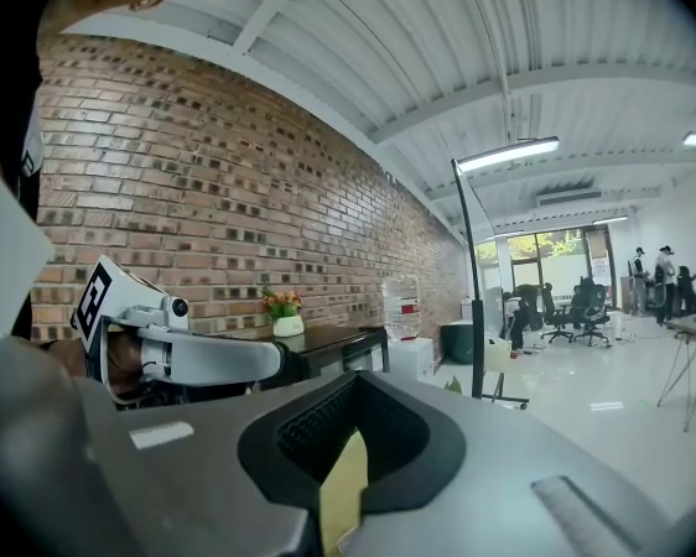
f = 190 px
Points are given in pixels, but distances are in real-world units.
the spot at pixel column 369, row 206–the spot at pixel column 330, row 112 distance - 0.86 metres
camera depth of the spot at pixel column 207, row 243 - 0.63 metres
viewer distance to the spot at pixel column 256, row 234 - 0.78 metres
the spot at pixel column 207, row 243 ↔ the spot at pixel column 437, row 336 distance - 2.73 metres
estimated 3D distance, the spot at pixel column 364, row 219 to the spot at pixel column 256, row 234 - 0.86 metres
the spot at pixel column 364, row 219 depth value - 1.40 metres
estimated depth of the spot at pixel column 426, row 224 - 2.53 metres
